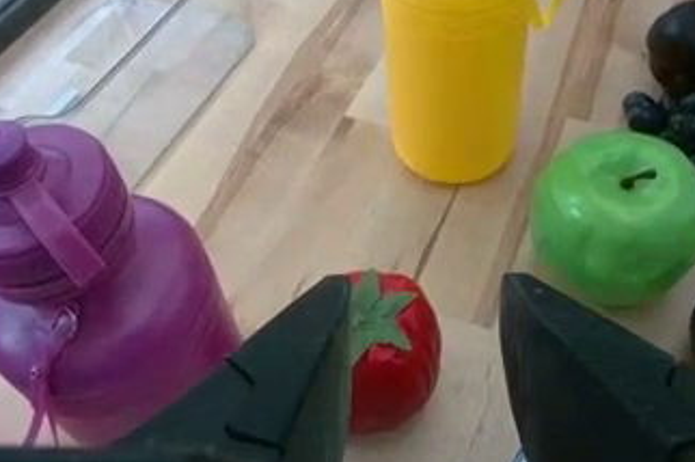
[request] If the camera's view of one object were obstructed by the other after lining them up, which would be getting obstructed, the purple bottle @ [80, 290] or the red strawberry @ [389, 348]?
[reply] The red strawberry.
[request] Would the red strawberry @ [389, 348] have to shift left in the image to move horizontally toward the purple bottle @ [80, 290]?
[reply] Yes.
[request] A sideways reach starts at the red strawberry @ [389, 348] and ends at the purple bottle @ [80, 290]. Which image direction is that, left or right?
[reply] Left.
